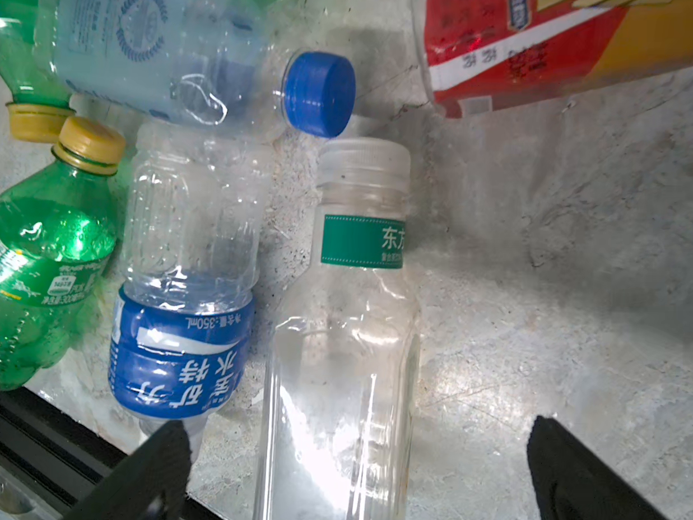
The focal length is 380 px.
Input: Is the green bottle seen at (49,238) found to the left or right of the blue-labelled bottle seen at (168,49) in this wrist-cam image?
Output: Left
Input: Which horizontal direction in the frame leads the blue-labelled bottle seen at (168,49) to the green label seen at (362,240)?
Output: Right
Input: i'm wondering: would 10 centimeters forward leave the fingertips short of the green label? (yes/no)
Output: No
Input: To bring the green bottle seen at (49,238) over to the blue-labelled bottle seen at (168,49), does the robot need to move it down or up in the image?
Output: Up
